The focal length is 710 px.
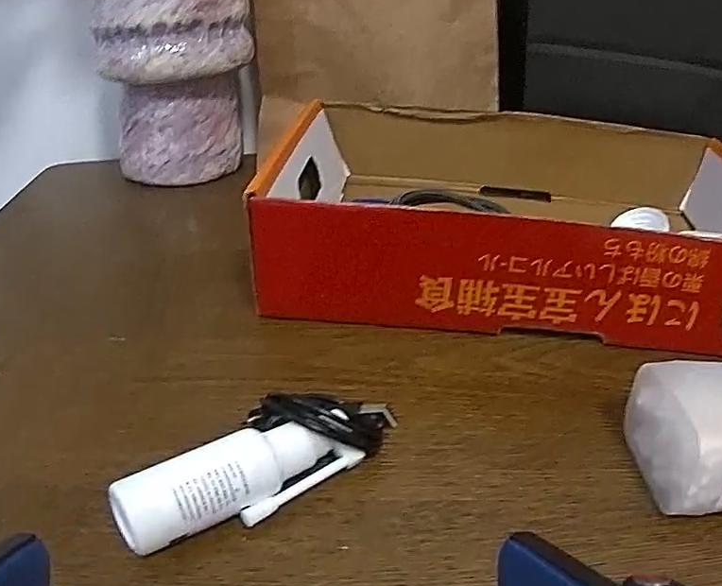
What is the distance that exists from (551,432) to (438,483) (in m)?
0.065

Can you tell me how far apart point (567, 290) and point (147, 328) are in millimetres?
229

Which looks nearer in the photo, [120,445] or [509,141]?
[120,445]

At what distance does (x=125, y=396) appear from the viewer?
0.325 m

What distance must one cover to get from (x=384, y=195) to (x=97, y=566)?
39.7cm

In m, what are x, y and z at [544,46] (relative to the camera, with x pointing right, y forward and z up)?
(0.149, 0.528, 0.197)

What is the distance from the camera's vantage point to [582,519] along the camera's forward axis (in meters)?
0.262

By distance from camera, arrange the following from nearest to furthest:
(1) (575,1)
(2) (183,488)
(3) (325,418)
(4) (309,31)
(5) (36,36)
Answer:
1. (2) (183,488)
2. (3) (325,418)
3. (1) (575,1)
4. (4) (309,31)
5. (5) (36,36)

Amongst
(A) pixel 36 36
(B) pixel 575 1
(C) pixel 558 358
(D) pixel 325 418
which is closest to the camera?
(D) pixel 325 418

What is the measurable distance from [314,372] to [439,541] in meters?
0.121

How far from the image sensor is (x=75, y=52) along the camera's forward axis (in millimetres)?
635

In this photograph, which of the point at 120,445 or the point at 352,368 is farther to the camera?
the point at 352,368

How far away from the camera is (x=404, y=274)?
1.201 feet

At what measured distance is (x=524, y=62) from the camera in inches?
21.01

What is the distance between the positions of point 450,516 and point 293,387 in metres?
0.107

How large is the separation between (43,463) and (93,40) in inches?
19.52

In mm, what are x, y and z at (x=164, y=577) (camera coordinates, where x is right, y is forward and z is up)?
(-69, 230, -101)

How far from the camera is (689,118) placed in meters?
0.549

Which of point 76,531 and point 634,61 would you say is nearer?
point 76,531

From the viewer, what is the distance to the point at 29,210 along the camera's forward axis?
0.543 metres

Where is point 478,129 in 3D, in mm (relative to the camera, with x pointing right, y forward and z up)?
(96, 553, 132)

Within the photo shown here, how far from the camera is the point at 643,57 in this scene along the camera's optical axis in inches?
20.81

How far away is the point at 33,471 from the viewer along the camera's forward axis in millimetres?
276
